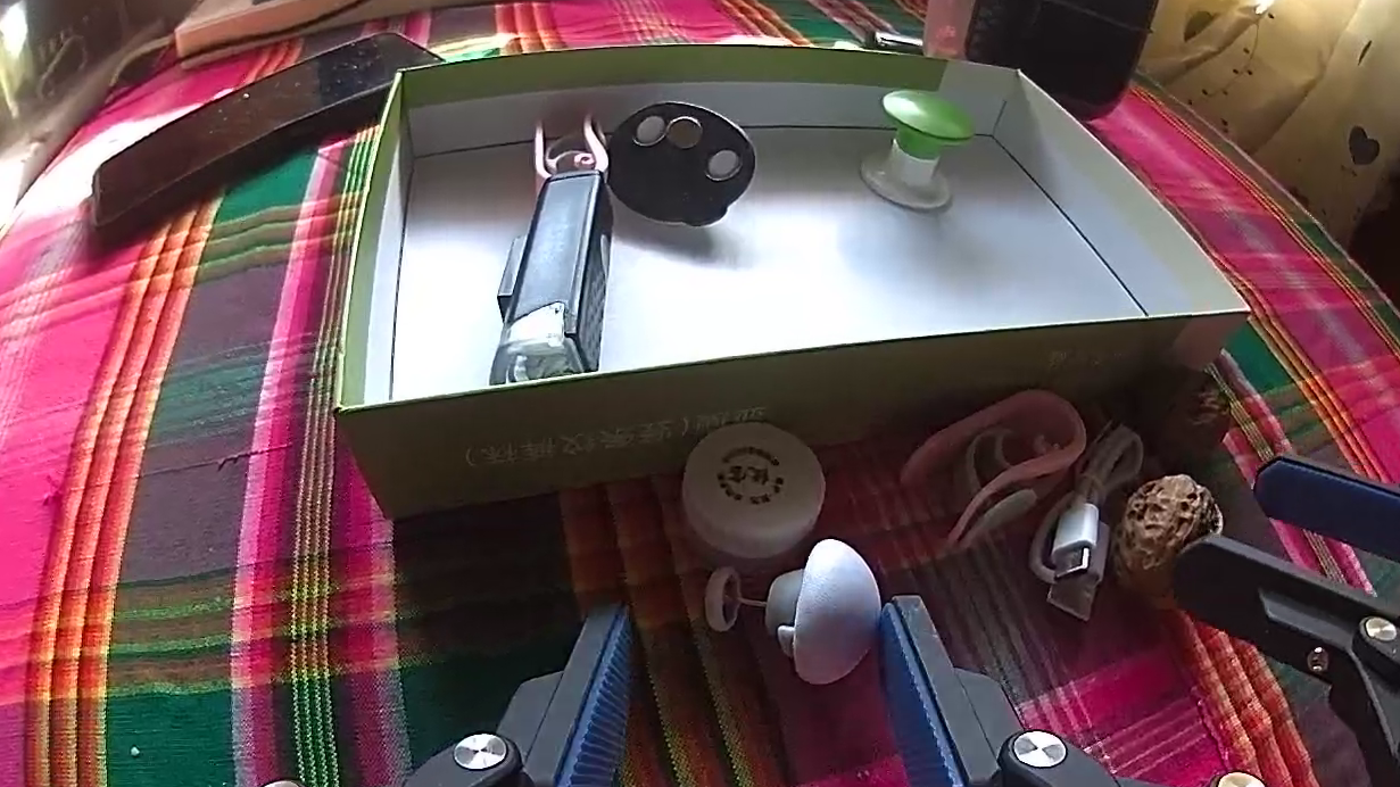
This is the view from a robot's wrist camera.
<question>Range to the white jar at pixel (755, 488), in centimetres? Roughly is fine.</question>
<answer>13 centimetres</answer>
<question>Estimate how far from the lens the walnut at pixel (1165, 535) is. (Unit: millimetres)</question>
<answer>132 millimetres</answer>
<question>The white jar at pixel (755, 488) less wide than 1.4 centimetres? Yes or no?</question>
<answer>no</answer>
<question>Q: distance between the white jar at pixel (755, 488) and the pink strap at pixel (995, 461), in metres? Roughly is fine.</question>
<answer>0.06 metres</answer>
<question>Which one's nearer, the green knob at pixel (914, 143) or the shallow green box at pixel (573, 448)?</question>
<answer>the shallow green box</answer>
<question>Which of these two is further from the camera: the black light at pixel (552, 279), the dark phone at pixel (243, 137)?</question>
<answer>the dark phone</answer>
